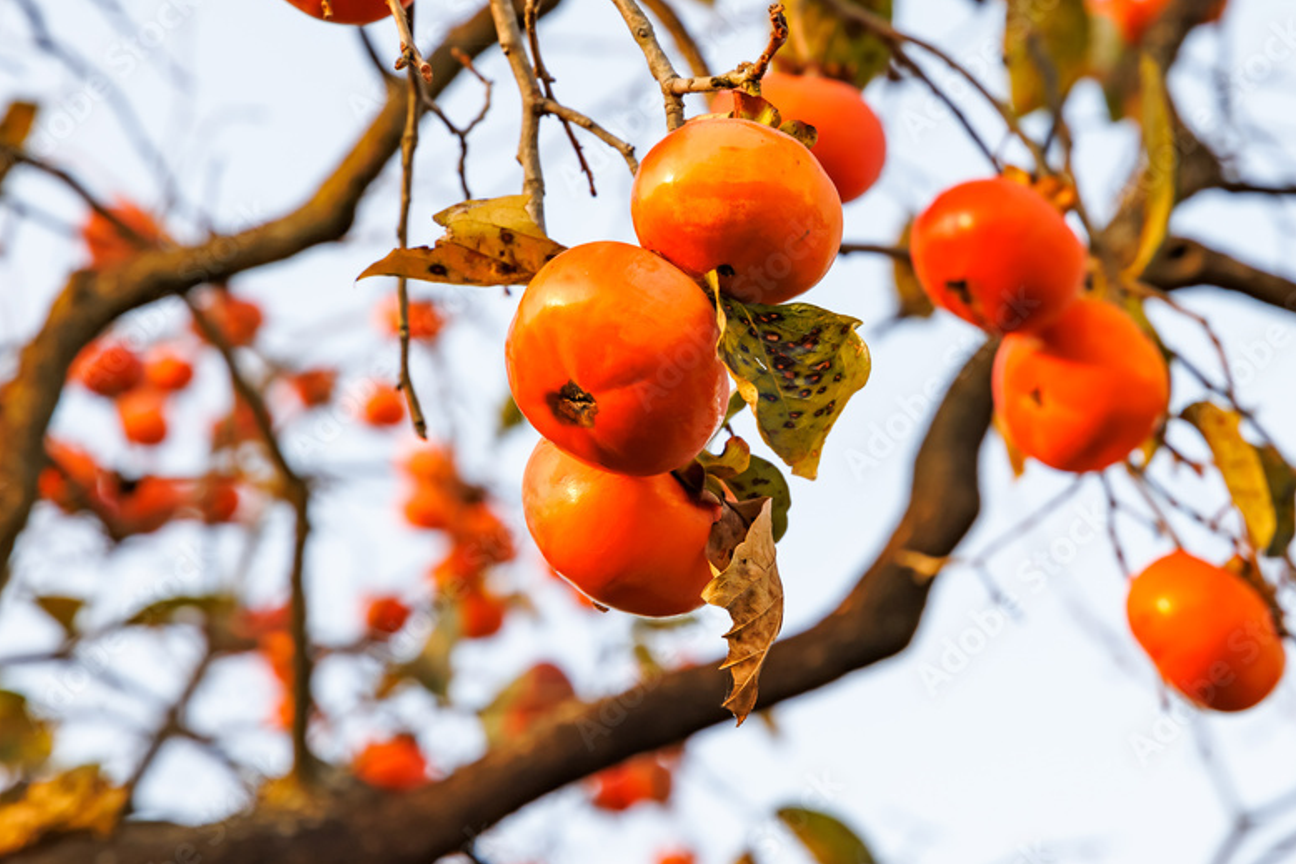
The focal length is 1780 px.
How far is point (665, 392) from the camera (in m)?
0.571
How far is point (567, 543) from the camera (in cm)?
62.7
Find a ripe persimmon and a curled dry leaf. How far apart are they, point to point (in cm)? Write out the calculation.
Ripe persimmon: at (620, 357), depth ≈ 56.4 cm
Curled dry leaf: at (747, 595), depth ≈ 56.6 cm
Gap across the image ≈ 8.6 cm
Depth gap = 56.6 - 56.4 = 0.2 cm
Distance = √(gap across the image² + depth gap²) = √(8.6² + 0.2²) = 8.6 cm
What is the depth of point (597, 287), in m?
0.569
